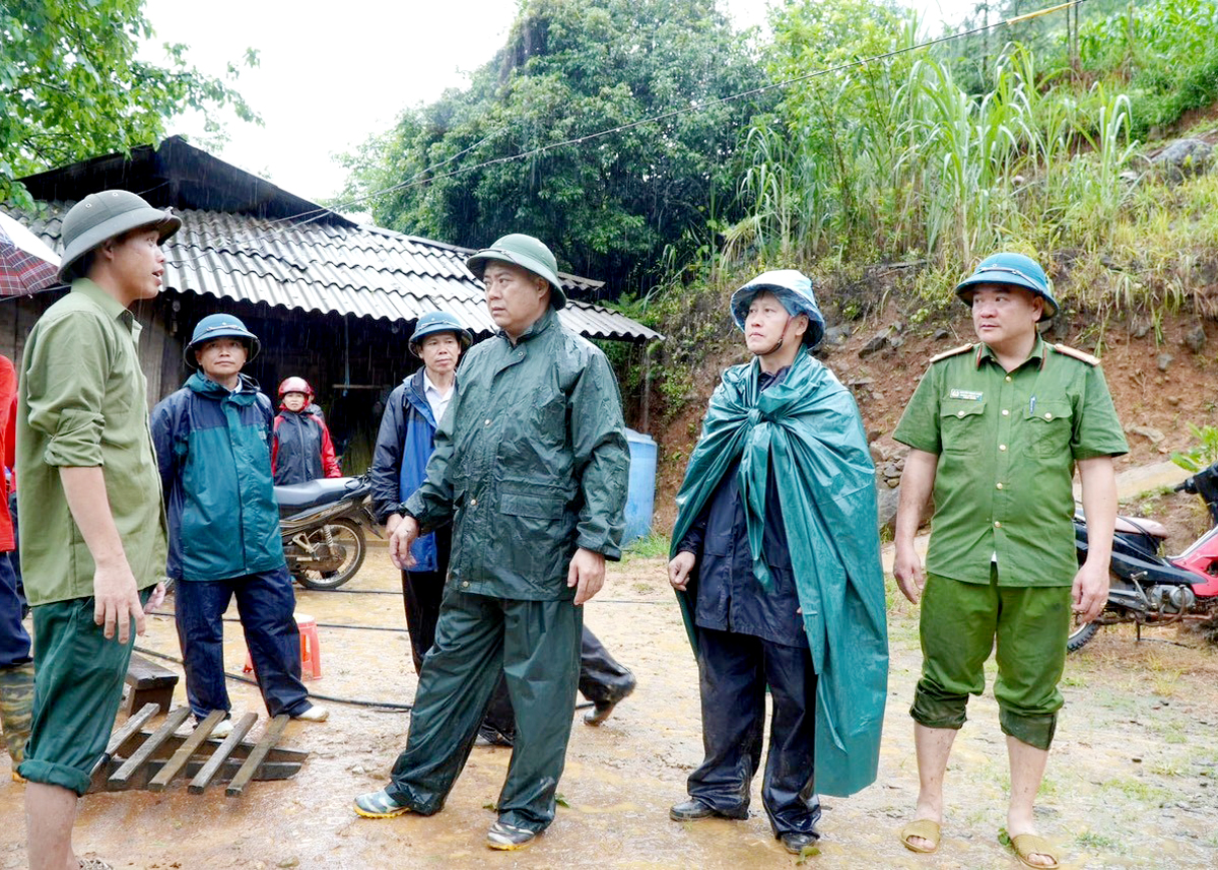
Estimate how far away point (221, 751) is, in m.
3.264
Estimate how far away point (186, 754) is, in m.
3.286
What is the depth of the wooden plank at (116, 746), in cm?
340.4
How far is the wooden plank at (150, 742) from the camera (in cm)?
328.3
